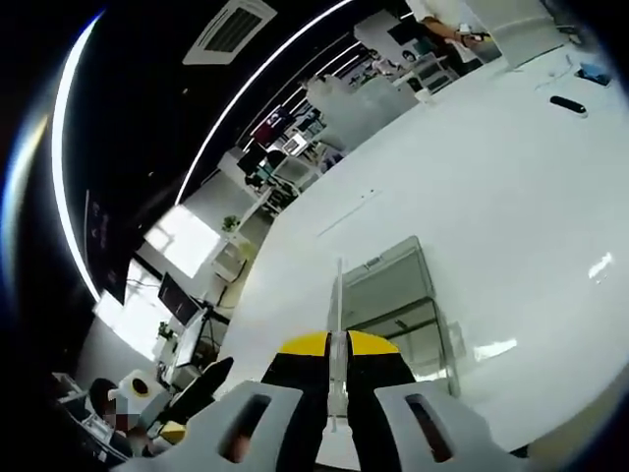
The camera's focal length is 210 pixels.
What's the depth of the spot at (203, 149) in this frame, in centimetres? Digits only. 365.4
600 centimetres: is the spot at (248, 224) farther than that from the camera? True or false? False
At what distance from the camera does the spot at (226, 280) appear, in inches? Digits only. 185.4
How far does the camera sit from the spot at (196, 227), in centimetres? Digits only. 469.2
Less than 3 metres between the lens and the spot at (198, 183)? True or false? False
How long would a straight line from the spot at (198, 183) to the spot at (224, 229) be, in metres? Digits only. 2.154
